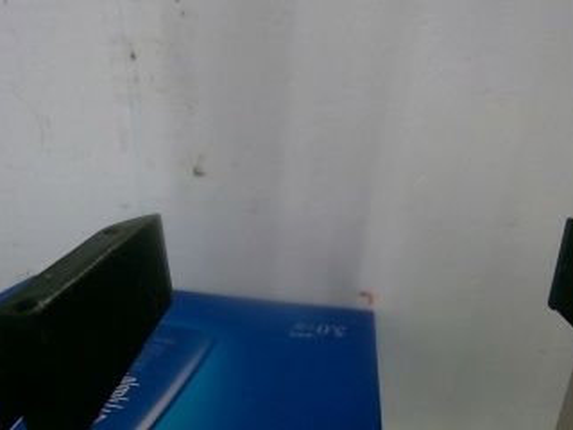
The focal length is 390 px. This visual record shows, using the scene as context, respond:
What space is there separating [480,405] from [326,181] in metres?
0.200

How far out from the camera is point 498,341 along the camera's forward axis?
0.826ft

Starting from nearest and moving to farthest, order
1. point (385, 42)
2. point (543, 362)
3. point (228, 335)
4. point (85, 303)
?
point (85, 303) < point (385, 42) < point (228, 335) < point (543, 362)

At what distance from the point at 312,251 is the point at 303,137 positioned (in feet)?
0.243

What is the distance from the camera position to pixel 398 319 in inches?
10.22

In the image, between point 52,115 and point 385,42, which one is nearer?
point 385,42

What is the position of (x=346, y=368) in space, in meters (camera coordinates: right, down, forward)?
(0.032, 0.082, 0.205)

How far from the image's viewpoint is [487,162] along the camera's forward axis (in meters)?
0.219

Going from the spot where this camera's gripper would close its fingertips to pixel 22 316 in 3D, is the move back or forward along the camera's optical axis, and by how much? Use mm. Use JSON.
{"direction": "back", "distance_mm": 50}

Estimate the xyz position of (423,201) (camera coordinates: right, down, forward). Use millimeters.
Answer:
(84, -8, 232)

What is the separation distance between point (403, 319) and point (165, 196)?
178 millimetres

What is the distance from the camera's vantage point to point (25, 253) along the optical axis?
0.956 ft

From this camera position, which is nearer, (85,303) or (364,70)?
(85,303)

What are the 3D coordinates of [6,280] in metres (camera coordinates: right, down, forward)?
(-0.204, 0.048, 0.302)

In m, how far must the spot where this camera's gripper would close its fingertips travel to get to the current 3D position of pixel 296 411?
0.106

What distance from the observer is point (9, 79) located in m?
0.253

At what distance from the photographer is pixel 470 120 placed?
0.214m

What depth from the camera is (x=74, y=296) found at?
69mm

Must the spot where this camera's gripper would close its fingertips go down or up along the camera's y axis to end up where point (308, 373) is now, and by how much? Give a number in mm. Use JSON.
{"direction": "down", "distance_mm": 75}

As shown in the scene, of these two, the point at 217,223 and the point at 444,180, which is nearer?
the point at 444,180

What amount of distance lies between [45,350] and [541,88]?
0.243 metres

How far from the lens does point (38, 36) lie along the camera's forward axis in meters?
0.242

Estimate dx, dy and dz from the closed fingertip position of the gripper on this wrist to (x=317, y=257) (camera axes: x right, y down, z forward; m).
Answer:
(0.001, 0.020, 0.143)

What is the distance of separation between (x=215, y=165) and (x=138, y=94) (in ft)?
0.202

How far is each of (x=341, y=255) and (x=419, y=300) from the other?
6.1 cm

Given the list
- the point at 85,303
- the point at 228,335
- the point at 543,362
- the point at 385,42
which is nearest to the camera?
the point at 85,303

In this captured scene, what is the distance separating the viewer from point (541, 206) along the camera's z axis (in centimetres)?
22.1
